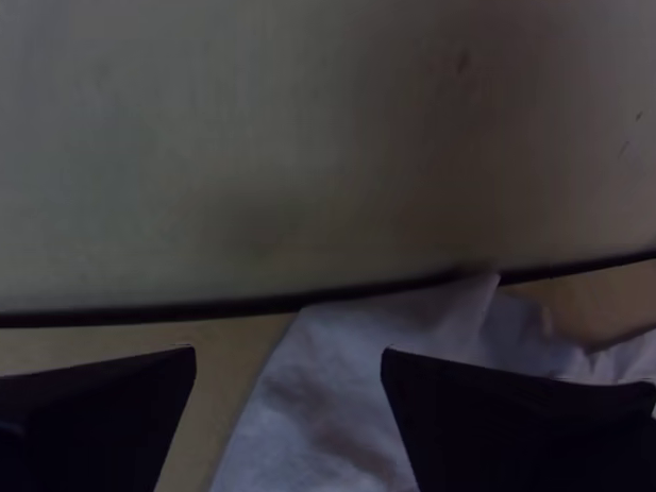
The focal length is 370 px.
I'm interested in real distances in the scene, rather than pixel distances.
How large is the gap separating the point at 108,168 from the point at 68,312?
0.441ft

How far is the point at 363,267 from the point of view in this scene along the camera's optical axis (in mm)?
217

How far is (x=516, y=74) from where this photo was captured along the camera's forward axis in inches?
4.75

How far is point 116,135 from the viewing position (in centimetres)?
10.8

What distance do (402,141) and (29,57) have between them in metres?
0.138

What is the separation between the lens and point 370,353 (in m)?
0.204

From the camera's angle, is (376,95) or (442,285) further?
(442,285)

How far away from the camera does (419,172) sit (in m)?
0.160

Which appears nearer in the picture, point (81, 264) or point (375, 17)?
point (375, 17)

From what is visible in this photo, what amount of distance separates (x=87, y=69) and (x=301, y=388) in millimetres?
175

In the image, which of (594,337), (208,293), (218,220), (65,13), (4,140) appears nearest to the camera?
(65,13)

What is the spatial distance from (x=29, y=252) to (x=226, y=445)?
0.469ft

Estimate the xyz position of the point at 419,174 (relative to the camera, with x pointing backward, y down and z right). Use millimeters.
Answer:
(-161, -32, 42)

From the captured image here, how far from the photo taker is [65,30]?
0.234ft

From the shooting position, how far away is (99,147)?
0.359ft

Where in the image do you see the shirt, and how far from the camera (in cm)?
(323,428), 17.5 cm

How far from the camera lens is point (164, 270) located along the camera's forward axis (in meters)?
0.180

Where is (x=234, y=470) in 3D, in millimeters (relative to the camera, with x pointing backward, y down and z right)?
(-154, 111, -44)
